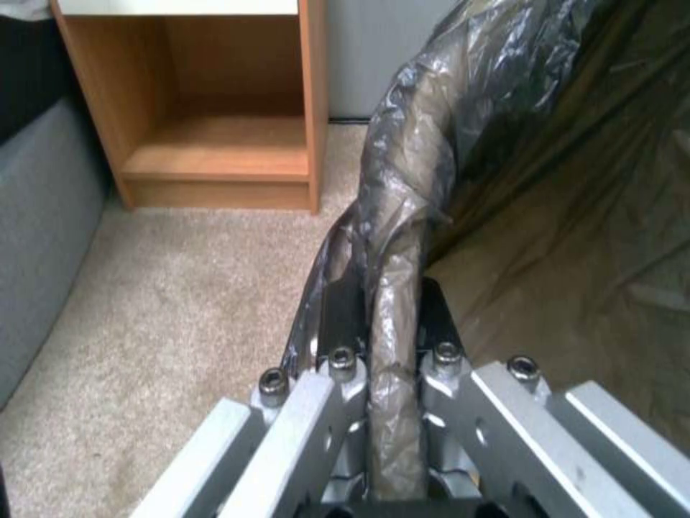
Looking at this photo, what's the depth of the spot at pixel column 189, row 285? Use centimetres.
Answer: 56.7cm
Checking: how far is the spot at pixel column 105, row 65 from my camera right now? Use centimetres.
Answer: 61.1cm
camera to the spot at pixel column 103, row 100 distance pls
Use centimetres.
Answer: 60.8cm
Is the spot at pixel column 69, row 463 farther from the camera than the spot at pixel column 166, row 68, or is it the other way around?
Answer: The spot at pixel column 166, row 68
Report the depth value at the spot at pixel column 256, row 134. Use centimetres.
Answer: 74.1cm
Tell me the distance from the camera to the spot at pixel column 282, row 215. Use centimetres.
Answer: 68.1cm
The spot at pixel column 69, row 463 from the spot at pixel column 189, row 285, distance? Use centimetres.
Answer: 22.9cm
